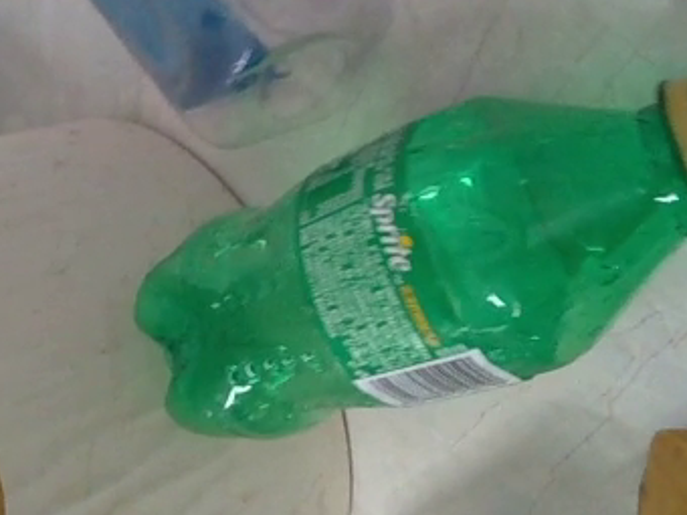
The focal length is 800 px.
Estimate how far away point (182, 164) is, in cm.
28.6
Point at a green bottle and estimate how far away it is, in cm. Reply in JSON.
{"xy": [477, 257], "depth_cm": 14.8}
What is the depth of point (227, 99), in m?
0.190
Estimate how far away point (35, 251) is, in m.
0.228
